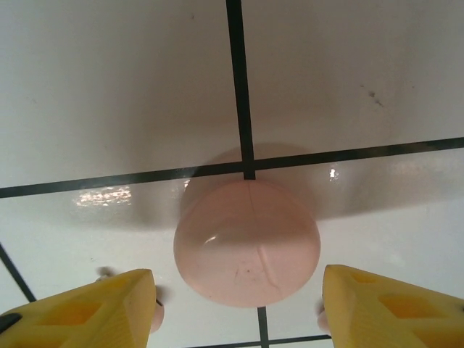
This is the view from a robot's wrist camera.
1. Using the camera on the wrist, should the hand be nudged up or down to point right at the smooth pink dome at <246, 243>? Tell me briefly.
Up, in the image.
